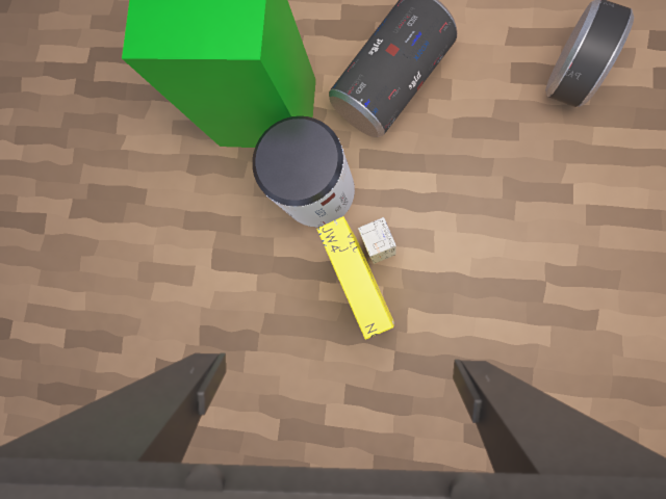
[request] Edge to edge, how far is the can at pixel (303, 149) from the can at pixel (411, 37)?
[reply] 3.7 cm
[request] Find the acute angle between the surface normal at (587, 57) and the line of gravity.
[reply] 35 deg
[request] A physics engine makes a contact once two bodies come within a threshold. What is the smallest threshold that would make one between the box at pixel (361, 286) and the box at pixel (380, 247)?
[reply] 0.5 cm
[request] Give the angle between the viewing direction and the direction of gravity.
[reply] 10 deg
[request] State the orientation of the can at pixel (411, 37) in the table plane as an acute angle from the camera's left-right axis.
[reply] 52 deg
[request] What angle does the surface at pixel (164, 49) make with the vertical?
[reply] 90 deg
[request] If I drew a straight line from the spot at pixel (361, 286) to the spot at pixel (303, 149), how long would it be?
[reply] 11.8 cm
